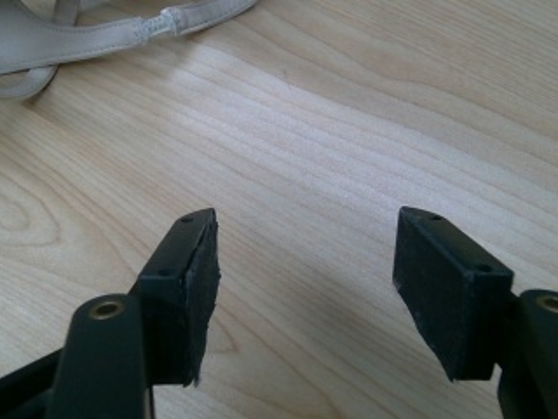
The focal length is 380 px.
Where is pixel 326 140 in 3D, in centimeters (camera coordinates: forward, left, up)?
(14.9, -1.9, 2.7)

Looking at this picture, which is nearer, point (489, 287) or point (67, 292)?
point (489, 287)

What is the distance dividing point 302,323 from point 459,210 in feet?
0.235

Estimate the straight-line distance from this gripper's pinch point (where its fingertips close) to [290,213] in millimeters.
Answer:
29

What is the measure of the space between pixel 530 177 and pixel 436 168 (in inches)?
1.42

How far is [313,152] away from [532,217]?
85mm

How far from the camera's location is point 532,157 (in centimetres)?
14.7

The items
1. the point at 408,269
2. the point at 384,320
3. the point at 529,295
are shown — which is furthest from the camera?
the point at 384,320

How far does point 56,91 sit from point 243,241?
10.2 centimetres

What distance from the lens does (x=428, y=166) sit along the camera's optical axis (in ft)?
0.480

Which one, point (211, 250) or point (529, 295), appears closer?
point (529, 295)

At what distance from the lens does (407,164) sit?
14.6cm

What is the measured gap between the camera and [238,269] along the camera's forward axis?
0.135 metres

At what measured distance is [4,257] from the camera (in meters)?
0.137

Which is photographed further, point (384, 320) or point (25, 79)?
point (25, 79)

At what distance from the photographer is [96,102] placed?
0.155m

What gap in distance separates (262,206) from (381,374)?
0.230 feet

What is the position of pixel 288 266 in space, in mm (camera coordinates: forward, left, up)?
(135, -3, -20)

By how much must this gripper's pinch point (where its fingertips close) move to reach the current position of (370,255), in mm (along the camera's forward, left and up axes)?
(24, -25, -10)

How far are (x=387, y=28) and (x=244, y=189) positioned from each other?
96 mm

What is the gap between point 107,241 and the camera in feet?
0.453

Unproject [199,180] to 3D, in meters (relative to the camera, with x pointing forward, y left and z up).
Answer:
(0.145, 0.030, 0.011)

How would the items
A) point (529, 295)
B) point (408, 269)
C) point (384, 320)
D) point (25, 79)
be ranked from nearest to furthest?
point (529, 295), point (408, 269), point (384, 320), point (25, 79)

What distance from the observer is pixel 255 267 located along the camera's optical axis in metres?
0.135

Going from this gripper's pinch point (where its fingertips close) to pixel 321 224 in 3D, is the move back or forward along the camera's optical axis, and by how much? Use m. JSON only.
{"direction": "forward", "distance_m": 0.027}

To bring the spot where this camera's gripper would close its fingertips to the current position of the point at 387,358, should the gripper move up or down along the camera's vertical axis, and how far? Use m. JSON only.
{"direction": "down", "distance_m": 0.043}

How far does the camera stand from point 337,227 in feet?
0.457
